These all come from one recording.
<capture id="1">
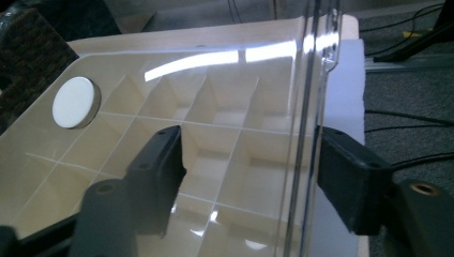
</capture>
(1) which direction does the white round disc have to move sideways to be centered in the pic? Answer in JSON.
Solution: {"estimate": "right"}
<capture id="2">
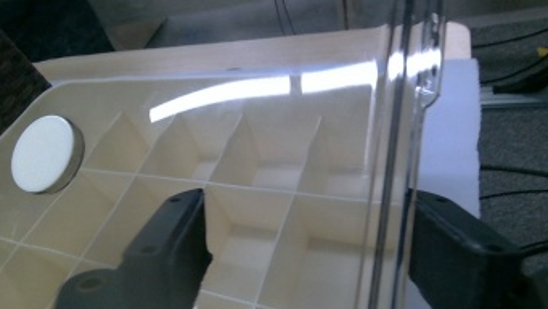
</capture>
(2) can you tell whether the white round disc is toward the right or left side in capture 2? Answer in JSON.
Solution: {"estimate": "left"}
